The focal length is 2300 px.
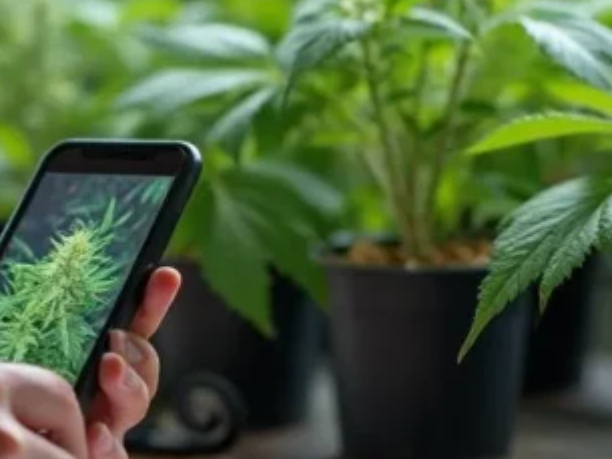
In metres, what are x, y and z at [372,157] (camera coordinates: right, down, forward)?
(0.04, -0.05, 1.54)

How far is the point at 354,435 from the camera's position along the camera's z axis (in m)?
1.51

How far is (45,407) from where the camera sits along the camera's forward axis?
1087mm

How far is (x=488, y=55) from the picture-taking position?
5.08ft

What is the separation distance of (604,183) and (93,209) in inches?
11.3

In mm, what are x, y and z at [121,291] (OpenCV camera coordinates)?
(-96, 32, 1196)

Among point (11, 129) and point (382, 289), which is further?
point (11, 129)

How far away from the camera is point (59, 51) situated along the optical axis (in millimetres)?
1773

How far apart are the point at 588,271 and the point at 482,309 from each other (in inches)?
20.9

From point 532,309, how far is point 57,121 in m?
0.40

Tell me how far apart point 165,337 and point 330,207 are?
6.9 inches

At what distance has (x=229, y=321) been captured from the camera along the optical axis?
161 centimetres

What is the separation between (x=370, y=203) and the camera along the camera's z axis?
1.64 meters

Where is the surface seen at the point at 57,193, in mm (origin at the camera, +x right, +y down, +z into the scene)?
(-144, -21, 1332)

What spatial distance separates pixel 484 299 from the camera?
1254mm

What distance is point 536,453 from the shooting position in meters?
1.53

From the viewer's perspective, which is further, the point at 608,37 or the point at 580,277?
the point at 580,277

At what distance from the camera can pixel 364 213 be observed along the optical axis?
5.36 ft

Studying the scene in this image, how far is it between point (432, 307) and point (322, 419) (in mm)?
231

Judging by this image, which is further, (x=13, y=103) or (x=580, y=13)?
(x=13, y=103)

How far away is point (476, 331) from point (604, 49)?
0.78 feet
